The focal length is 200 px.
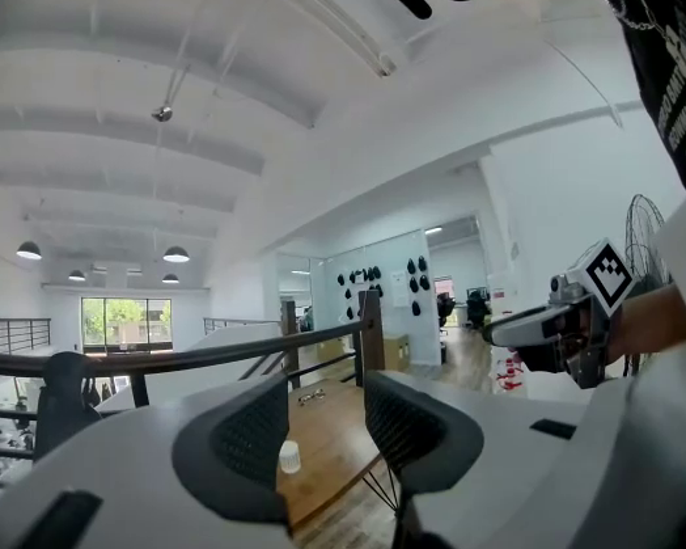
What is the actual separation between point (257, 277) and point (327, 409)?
334.1 cm

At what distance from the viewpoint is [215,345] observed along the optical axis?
1.91 metres

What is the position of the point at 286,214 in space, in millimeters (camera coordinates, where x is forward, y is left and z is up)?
(2575, 770, 830)

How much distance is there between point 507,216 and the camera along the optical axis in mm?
1506

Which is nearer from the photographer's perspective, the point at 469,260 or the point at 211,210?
the point at 211,210

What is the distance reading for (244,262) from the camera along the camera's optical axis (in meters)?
3.98

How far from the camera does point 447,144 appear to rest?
48.98 inches

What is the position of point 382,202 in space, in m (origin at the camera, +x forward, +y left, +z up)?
(3.851, -0.813, 1.449)

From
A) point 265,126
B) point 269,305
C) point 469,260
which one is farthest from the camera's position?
point 469,260

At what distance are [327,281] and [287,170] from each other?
106.34 inches

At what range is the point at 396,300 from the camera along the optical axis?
358.7 cm

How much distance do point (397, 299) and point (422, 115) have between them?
9.360 ft

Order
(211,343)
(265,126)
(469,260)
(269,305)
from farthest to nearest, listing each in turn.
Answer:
(469,260) → (269,305) → (265,126) → (211,343)

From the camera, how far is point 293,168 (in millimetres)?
2525

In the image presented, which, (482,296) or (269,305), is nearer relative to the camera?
(269,305)

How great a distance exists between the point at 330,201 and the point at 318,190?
27.1 cm

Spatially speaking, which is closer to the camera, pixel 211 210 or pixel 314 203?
pixel 314 203

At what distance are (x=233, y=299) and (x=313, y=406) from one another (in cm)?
444.2

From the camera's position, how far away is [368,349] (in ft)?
5.43

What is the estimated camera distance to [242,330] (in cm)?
222.5

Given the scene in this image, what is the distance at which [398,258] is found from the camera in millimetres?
3608

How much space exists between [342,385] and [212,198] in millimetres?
4612

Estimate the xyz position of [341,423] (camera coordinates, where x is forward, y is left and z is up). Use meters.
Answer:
(0.624, -0.001, -0.549)
